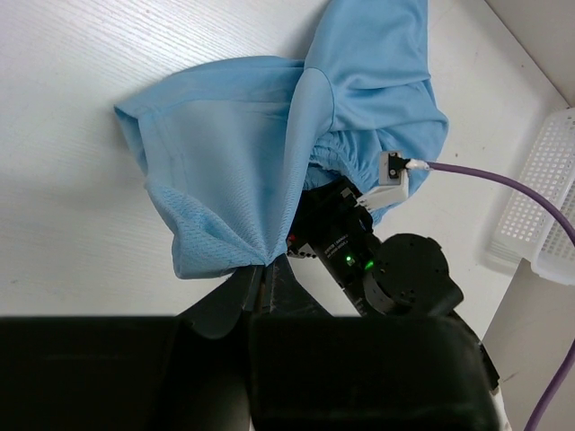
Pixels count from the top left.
Prompt: Which is nearest the camera out of the spot at <193, 405> and the spot at <371, 234>? Reply in plain English.
Response: Of the spot at <193, 405> and the spot at <371, 234>, the one in front from the camera's view is the spot at <193, 405>.

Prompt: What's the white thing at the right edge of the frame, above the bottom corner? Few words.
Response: White plastic basket with holes

Prompt: Estimate how far from the lens the spot at <30, 305> is. In cm, please. A rough figure will do. Reply in plain English.
Response: The picture puts the spot at <30, 305> at a depth of 36 centimetres.

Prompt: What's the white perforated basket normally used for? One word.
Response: Storage

Prompt: Depth check: is the point located at <346, 165> in front of the small green light located at <349, 259> from the camera's point of view? Return a boolean.
Response: False

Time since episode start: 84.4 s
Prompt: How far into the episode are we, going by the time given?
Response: 84.4 s

Prompt: Please report the distance between the lens and the spot at <41, 178>. In cm, please. A rough figure will do. Reply in plain English.
Response: Relative to the camera, the spot at <41, 178> sits at a depth of 34 centimetres.

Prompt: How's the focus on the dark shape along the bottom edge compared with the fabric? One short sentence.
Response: The dark shape at the bottom is blurry, while the fabric is fairly sharp.

